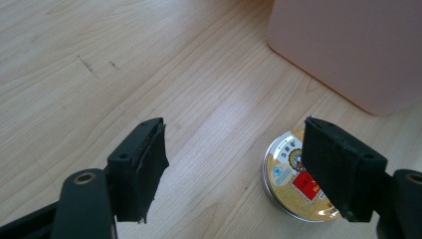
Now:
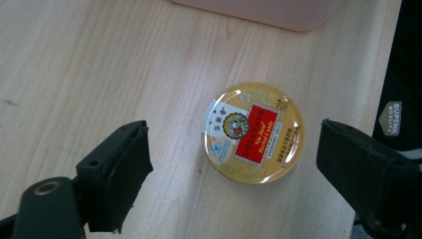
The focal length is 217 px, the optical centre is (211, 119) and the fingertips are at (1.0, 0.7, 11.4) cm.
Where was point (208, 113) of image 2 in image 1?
[280, 139]
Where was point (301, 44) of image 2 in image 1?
[365, 122]
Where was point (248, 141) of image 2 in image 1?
[306, 177]
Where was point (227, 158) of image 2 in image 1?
[284, 183]
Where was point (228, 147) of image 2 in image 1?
[288, 175]
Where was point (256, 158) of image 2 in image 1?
[309, 194]
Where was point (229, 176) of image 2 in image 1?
[281, 199]
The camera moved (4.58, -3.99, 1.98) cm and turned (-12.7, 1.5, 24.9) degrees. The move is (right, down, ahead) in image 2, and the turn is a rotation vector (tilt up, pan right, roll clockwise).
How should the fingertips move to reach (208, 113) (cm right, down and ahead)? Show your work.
Same point in image 1: (280, 139)
Lens distortion: small
Without the rotation = (280, 139) rotated by (12.7, -1.5, -24.9) degrees = (267, 62)
Parallax in x = 267 - 208 = 59 px
Pixels from centre = 267 - 211 = 56 px
Depth = (focal length · move right - pixels from centre · move ahead) / parallax = (217 · 4.58 - 56 · 1.98) / 59 = (993.86 - 110.88) / 59 = 882.98 / 59 = 15.0 cm
Right of the camera = (x - centre x) · depth / focal length = (208 - 211) · 15.0 / 217 = -0.2 cm
Down from the camera = (y - centre y) · depth / focal length = (113 - 119) · 15.0 / 217 = -0.4 cm
Offset = (right, down, depth) - fingertips = (-0.2, -0.4, 15.0) - (1.0, 0.7, 11.4) = (-1.2, -1.1, 3.6) cm
Would the fingertips close on that exact spot? no
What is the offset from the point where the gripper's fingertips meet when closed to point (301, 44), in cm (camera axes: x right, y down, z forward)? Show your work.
Same point in image 1: (365, 122)
Lens distortion: small
Without the rotation = (365, 122) rotated by (12.7, -1.5, -24.9) degrees = (341, 8)
Parallax in x = 341 - 301 = 40 px
Pixels from centre = 341 - 211 = 130 px
Depth = (focal length · move right - pixels from centre · move ahead) / parallax = (217 · 4.58 - 130 · 1.98) / 40 = (993.86 - 257.4) / 40 = 736.46 / 40 = 18.4 cm
Right of the camera = (x - centre x) · depth / focal length = (301 - 211) · 18.4 / 217 = 7.6 cm
Down from the camera = (y - centre y) · depth / focal length = (44 - 119) · 18.4 / 217 = -6.4 cm
Offset = (right, down, depth) - fingertips = (7.6, -6.4, 18.4) - (1.0, 0.7, 11.4) = (6.6, -7.1, 7.0) cm
Would the fingertips close on that exact spot? no
